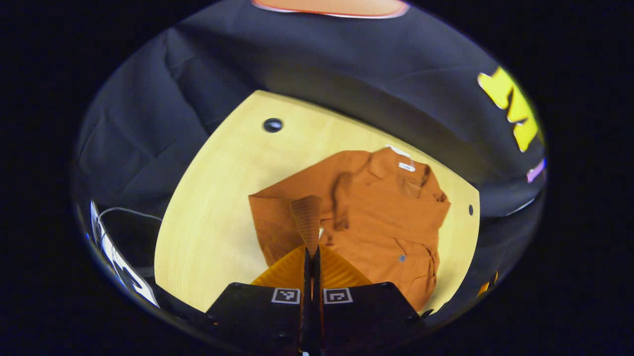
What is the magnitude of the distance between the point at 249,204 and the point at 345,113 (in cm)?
35.8

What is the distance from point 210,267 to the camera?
22.6 cm

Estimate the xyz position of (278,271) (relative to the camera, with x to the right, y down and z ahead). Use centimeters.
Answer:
(-2.6, 7.2, 9.5)

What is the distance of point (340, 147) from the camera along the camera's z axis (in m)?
0.40

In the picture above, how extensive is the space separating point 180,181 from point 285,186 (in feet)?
0.88

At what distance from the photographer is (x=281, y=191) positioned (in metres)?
0.32

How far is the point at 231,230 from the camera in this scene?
26.9 centimetres

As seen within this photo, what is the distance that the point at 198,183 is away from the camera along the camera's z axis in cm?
29.2

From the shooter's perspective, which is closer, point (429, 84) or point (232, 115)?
point (429, 84)

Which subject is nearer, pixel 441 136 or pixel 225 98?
pixel 441 136

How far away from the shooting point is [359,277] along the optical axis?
0.277ft

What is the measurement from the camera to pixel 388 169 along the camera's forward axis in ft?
1.25

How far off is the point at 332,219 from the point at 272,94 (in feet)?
1.53

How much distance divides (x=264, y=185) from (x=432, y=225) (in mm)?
460

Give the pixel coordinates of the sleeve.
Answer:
(307, 222)

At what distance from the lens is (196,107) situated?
14.79 inches

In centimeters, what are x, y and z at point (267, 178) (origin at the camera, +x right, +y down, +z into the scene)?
(-10.5, -1.1, 33.2)
